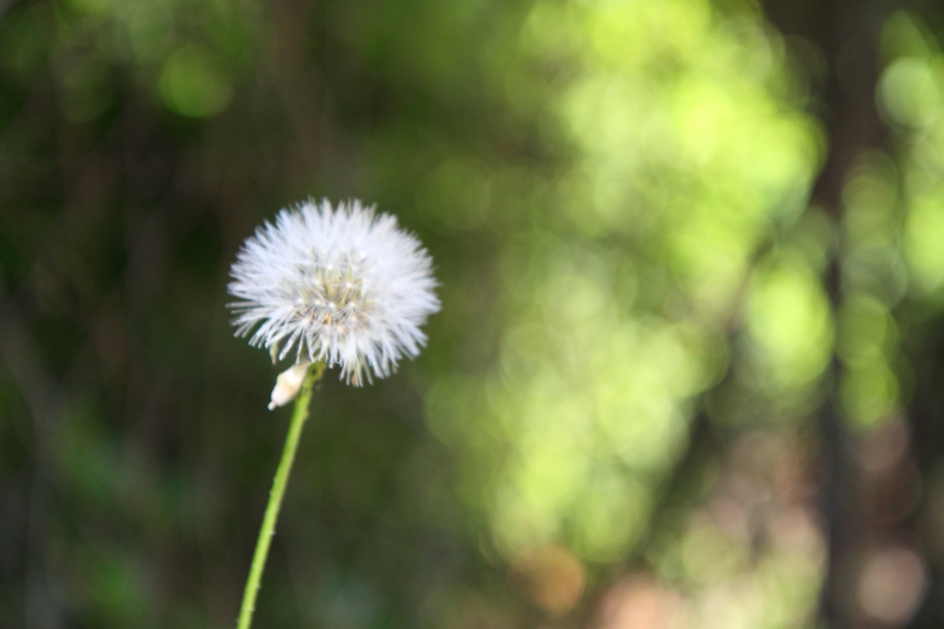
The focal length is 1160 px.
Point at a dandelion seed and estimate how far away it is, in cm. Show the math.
Location: (334, 289)
Edge pixels: (230, 271), (437, 308)
Size in pixels = √((437 - 230)² + (308 - 271)²) = 210 px
True size ≈ 3.5 cm
Distance from the camera = focal length × true size / size in pixels = 1160 × 3.5 / 210 = 19.3 cm
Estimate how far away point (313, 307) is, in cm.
18.9
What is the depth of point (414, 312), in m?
0.196
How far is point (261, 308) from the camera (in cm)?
18.4
